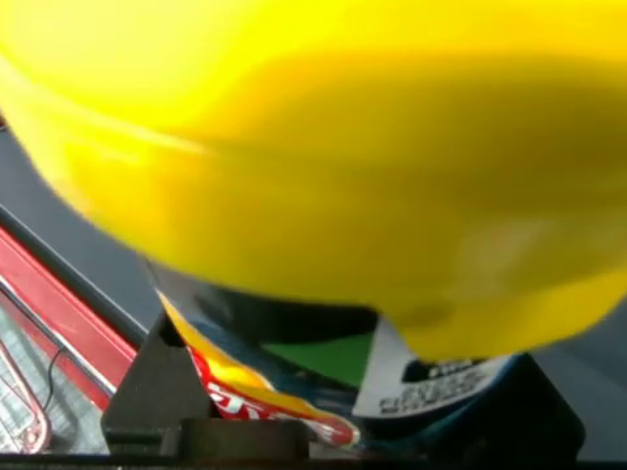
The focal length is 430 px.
In this image, pixel [43, 402] is behind pixel [602, 402] by roughly 0.80 m.
In this image, pixel [26, 193] is behind pixel [594, 406] by roughly 0.06 m.
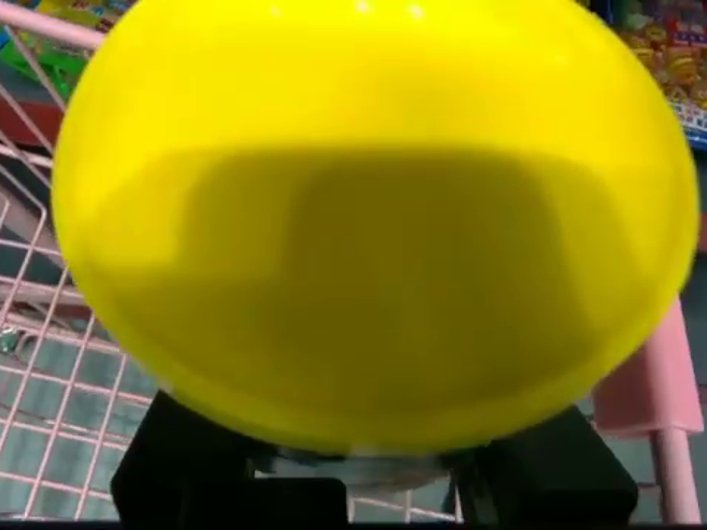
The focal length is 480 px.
In this image, pixel [703, 158] is behind pixel [625, 377] by roughly 0.33 m.
In this image, pixel [681, 102] is behind pixel [682, 359] by roughly 0.32 m.
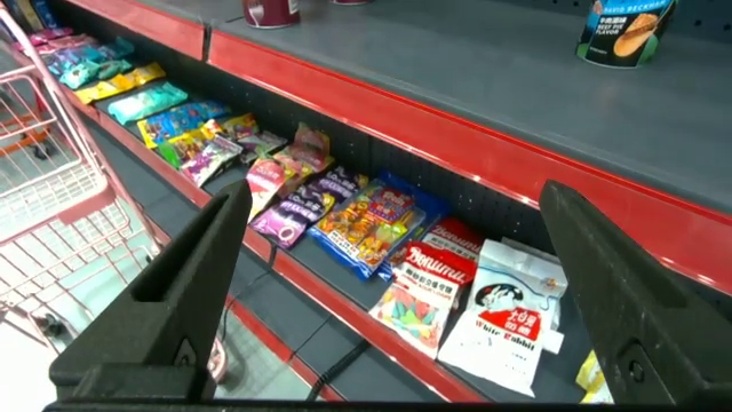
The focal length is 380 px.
In this image, pixel [542, 369] is behind pixel [596, 263] by roughly 0.47 m.
In this image, pixel [159, 211] is behind pixel [241, 302] by roughly 0.26 m.
